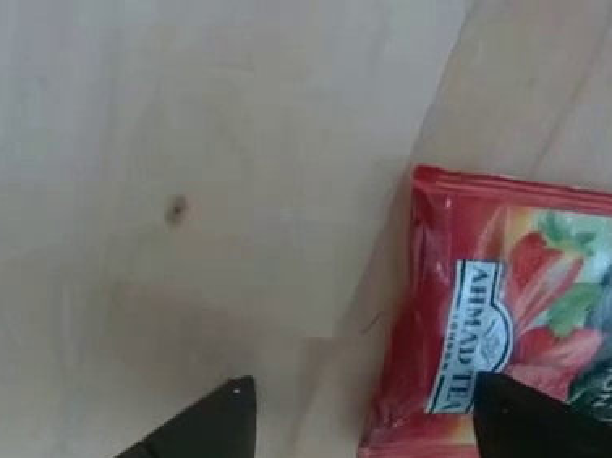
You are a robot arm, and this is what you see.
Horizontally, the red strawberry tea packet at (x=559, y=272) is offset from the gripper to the right.
